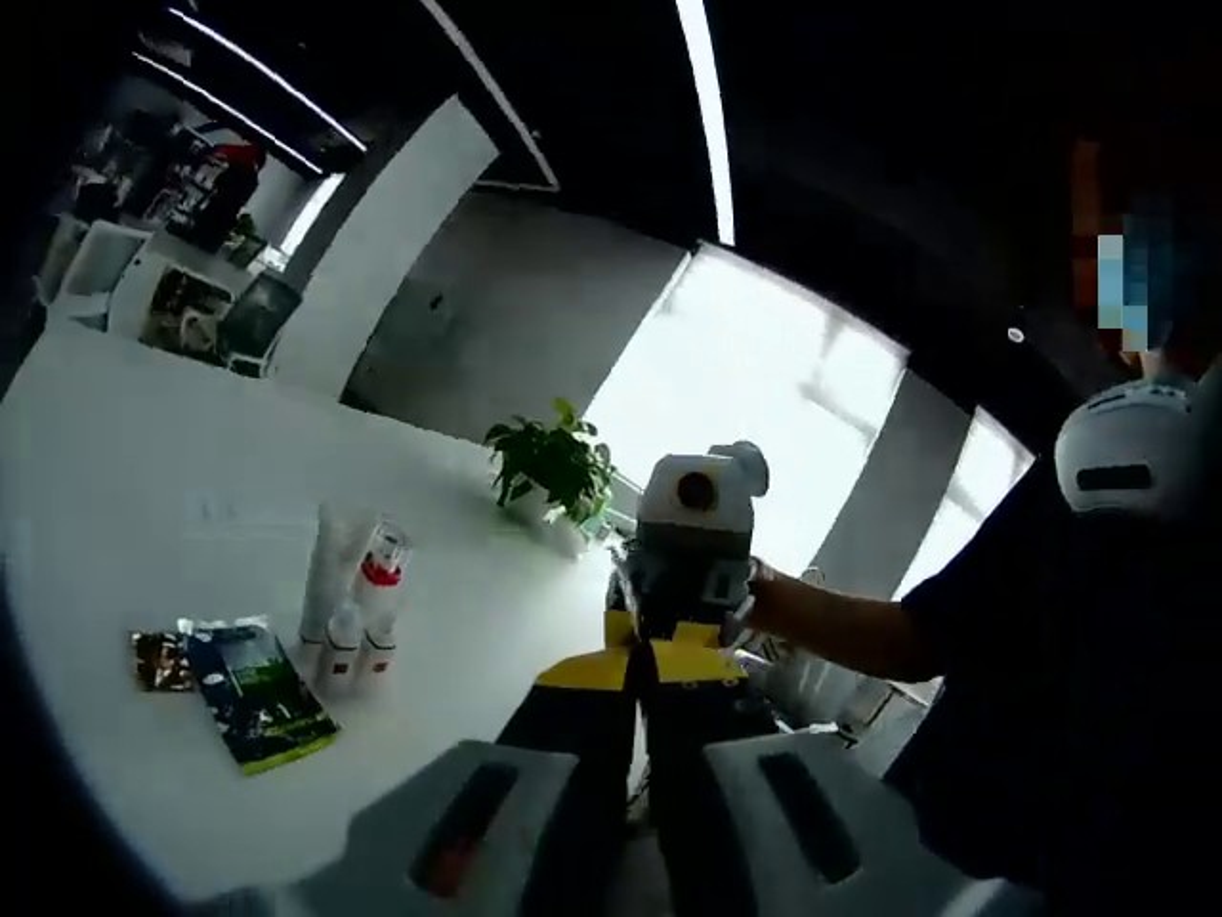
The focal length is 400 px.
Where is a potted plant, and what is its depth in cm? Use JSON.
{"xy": [554, 472], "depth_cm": 108.9}
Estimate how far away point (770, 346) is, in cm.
253.1
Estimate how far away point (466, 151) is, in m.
2.22
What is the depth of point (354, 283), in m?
2.17
